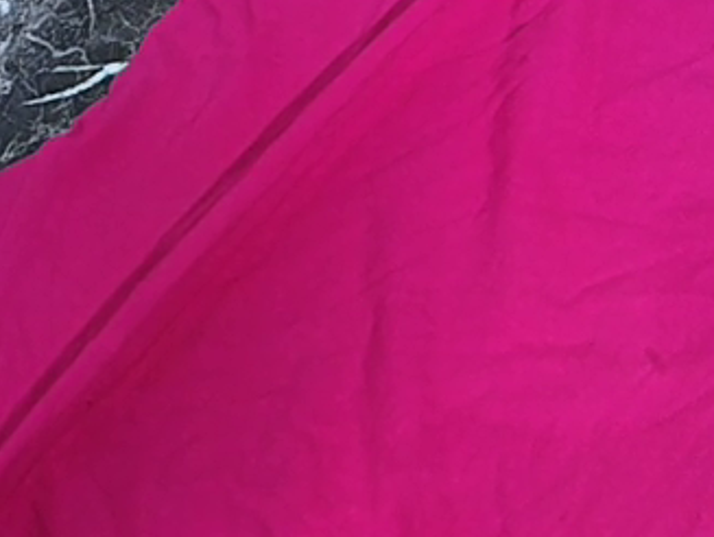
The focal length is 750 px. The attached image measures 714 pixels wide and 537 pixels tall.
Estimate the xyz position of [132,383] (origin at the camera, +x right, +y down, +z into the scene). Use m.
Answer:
(-0.091, 0.047, 0.292)

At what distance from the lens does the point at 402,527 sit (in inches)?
10.50

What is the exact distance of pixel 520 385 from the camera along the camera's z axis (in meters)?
0.281

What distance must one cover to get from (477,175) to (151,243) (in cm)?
14.0

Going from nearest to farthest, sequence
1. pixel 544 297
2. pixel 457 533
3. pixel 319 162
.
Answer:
pixel 457 533, pixel 544 297, pixel 319 162

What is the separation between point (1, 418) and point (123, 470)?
0.062m

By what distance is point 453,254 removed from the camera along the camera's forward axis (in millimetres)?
299

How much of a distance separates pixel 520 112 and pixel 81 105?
0.207 m

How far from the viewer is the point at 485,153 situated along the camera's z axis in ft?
1.024

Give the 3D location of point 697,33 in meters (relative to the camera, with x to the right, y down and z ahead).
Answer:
(0.165, -0.109, 0.322)

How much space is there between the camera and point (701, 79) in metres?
0.315

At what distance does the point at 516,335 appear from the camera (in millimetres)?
287

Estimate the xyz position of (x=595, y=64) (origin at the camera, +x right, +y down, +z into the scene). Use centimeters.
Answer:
(11.0, -9.0, 32.0)

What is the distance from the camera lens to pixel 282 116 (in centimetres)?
32.6

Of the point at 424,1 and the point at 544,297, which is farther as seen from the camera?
the point at 424,1

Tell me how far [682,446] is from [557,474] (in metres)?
0.052

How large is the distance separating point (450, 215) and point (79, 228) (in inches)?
6.31

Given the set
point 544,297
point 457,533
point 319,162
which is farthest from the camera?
point 319,162

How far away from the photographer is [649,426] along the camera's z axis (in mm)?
272

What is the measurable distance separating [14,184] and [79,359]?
9.6 cm

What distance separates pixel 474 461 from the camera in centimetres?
27.3

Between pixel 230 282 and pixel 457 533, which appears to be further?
pixel 230 282
